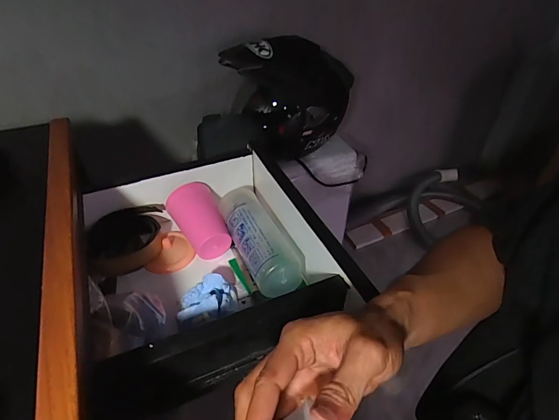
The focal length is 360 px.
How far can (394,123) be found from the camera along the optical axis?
4.258ft

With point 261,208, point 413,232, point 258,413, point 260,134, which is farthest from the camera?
point 413,232

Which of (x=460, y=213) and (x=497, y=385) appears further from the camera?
(x=460, y=213)

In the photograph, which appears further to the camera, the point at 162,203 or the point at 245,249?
the point at 162,203

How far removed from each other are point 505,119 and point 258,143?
1.229 meters

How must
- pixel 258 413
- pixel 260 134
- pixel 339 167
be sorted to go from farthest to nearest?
pixel 339 167 → pixel 260 134 → pixel 258 413

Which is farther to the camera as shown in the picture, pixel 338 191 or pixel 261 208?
pixel 338 191

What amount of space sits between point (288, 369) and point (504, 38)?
4.584 feet

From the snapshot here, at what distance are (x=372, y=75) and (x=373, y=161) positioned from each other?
482 mm

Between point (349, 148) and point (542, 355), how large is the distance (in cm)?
78.7

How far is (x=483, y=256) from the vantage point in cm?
37.6

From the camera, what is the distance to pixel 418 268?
382 millimetres

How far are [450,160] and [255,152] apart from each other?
1.291 m

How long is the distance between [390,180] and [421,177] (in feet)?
0.487

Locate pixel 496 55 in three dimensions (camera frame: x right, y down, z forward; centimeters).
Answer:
(75.2, -53.5, 125.6)

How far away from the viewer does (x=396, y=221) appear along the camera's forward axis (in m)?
1.484

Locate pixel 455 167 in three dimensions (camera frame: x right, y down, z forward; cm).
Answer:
(78.1, -18.8, 161.1)

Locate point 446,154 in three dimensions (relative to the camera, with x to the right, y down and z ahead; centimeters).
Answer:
(71.9, -23.8, 155.9)

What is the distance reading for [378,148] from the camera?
4.549 ft

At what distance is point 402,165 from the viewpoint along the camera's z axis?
1517 millimetres

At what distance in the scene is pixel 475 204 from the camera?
5.202 ft

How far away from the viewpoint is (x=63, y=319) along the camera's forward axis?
0.269m

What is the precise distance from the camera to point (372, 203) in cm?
147.8
